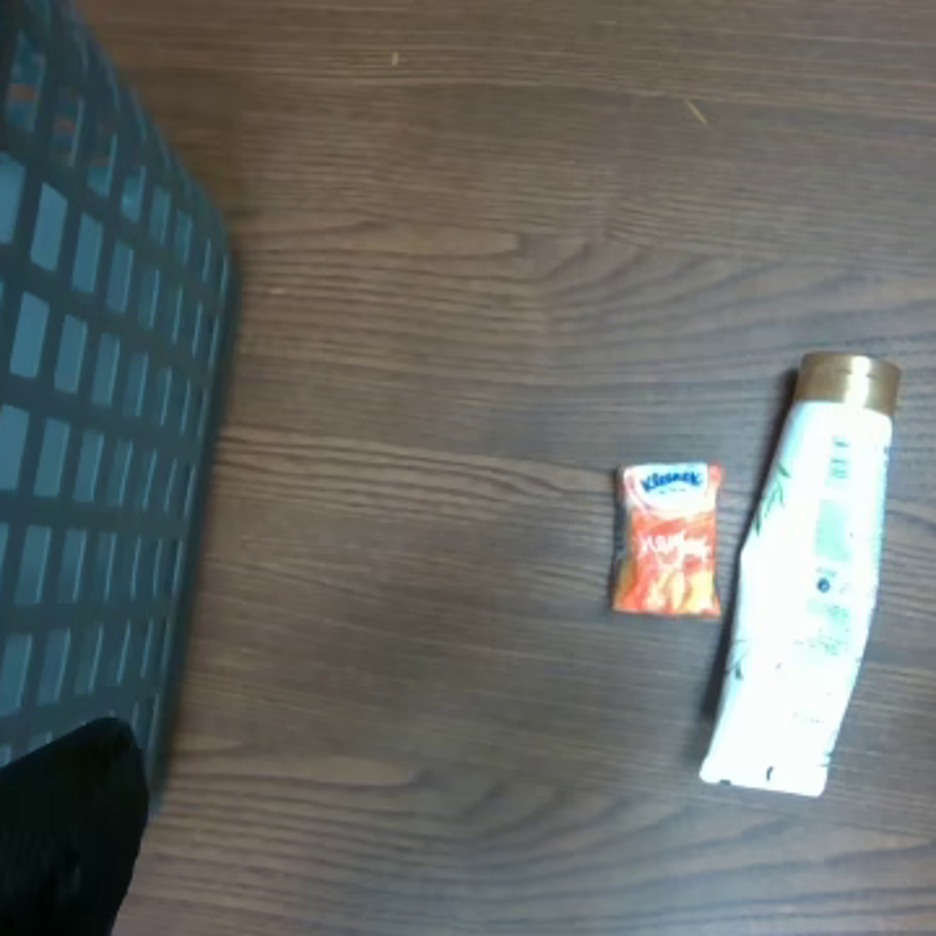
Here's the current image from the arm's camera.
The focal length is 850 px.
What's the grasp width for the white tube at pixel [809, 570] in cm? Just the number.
6.3

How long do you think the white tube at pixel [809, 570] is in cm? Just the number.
20.7

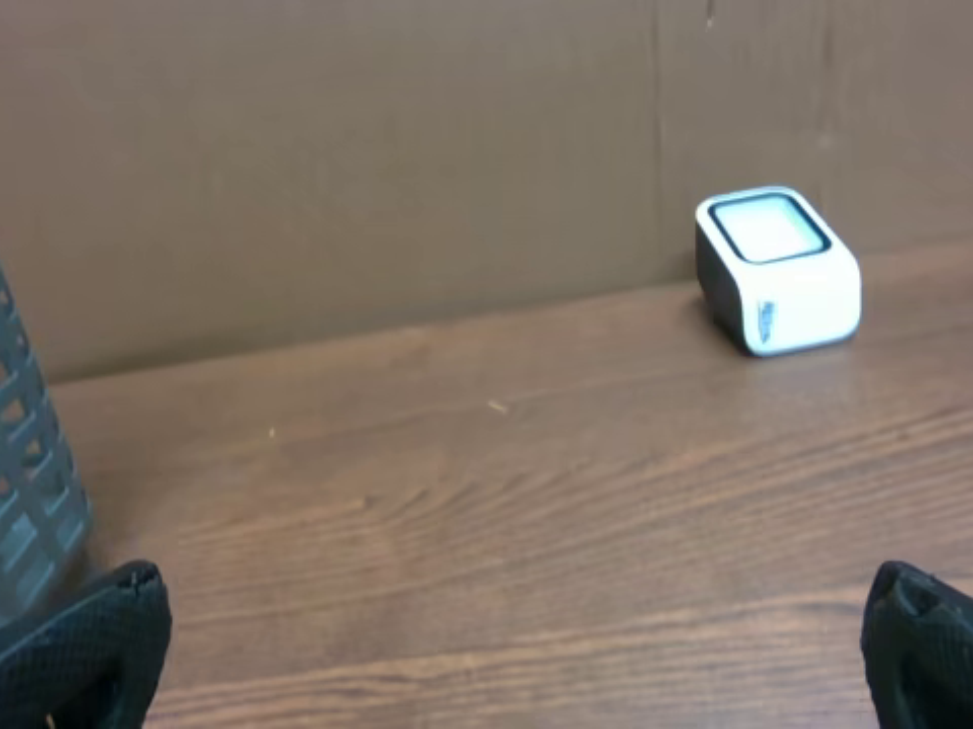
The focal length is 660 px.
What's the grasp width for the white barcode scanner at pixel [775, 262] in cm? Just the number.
10.9

